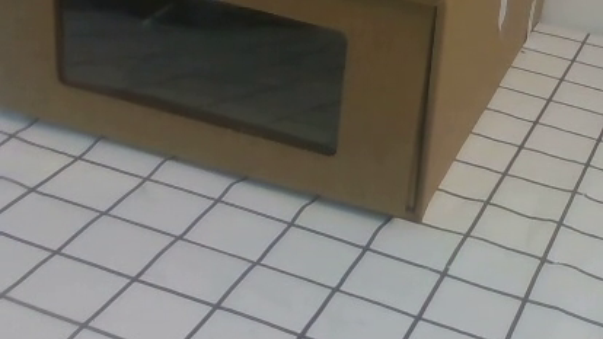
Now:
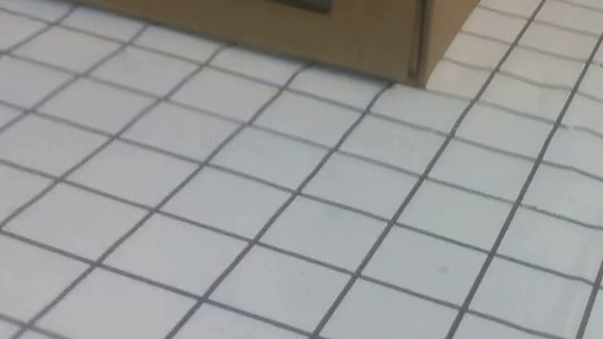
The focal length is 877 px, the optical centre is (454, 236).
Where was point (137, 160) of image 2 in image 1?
[155, 304]
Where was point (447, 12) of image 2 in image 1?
[443, 151]
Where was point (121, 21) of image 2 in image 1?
[140, 154]
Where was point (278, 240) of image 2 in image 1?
out of view
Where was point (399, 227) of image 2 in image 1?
out of view
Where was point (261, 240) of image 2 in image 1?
out of view
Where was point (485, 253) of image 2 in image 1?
out of view
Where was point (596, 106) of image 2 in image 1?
[580, 240]
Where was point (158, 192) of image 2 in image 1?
[173, 338]
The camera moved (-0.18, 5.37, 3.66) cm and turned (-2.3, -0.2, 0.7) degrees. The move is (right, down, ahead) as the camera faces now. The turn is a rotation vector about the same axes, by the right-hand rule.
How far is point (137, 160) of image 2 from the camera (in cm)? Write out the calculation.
Same point in image 1: (155, 304)
Lens distortion: small
Without the rotation = (155, 304) rotated by (2.3, 0.2, -0.7) degrees = (160, 272)
Disparity in y = 272 - 160 = 112 px
Pixels from centre = 272 - 236 = 36 px
Depth = (focal length · move down - pixels from centre · move ahead) / disparity = (877 · 5.37 - 36 · 3.66) / 112 = (4709.49 - 131.76) / 112 = 4577.73 / 112 = 40.9 cm
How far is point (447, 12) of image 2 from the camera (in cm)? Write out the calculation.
Same point in image 1: (443, 151)
Lens distortion: small
Without the rotation = (443, 151) rotated by (2.3, 0.2, -0.7) degrees = (445, 115)
Disparity in y = 115 - 12 = 103 px
Pixels from centre = 115 - 236 = -121 px
Depth = (focal length · move down - pixels from centre · move ahead) / disparity = (877 · 5.37 - (-121) · 3.66) / 103 = (4709.49 - (-442.86)) / 103 = 5152.35 / 103 = 50.0 cm
